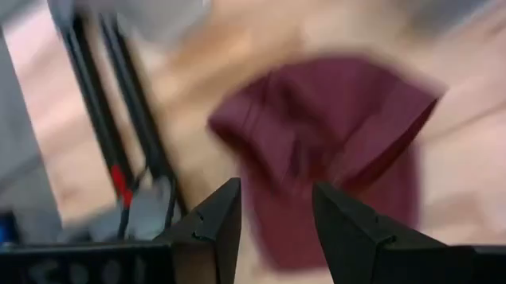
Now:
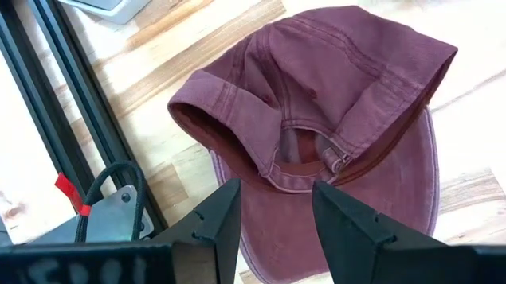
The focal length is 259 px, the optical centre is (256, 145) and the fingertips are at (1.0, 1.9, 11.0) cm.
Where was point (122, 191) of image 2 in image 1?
[157, 187]
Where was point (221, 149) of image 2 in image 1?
[244, 160]
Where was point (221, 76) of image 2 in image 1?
[248, 98]
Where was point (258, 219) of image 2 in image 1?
[270, 219]
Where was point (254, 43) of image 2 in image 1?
[276, 77]
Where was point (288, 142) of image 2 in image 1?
[299, 157]
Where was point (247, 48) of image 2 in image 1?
[270, 79]
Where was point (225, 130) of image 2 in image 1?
[248, 145]
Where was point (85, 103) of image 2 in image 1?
[134, 114]
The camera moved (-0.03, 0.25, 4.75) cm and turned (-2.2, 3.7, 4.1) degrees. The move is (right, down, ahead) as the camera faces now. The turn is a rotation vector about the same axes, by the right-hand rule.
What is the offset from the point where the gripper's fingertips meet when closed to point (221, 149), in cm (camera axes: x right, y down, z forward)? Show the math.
In image 1: (244, 160)
Lens distortion: small
Without the rotation = (244, 160) rotated by (2.2, -3.7, -4.1) degrees = (228, 152)
Shift in x = 228 - 221 = 7 px, too small to triangulate
Depth by eye ~ 17.8 cm
Right of the camera = (x - centre x) * depth / focal length = (221 - 256) * 17.8 / 259 = -2.4 cm
Down from the camera = (y - centre y) * depth / focal length = (149 - 145) * 17.8 / 259 = 0.3 cm
From the fingertips = (right, down, depth) - fingertips = (-2.4, 0.3, 17.8) - (1.0, 1.9, 11.0) = (-3.4, -1.6, 6.8) cm
Would closing now pinch that exact spot? no
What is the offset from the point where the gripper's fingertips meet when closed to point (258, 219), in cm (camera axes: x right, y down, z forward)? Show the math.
In image 1: (270, 219)
Lens distortion: small, but the parallax is too slight for a reliable depth
Depth by eye ~ 19.6 cm
Right of the camera = (x - centre x) * depth / focal length = (258 - 256) * 19.6 / 259 = 0.2 cm
Down from the camera = (y - centre y) * depth / focal length = (219 - 145) * 19.6 / 259 = 5.6 cm
From the fingertips = (right, down, depth) - fingertips = (0.2, 5.6, 19.6) - (1.0, 1.9, 11.0) = (-0.8, 3.7, 8.6) cm
Would closing now pinch that exact spot? no
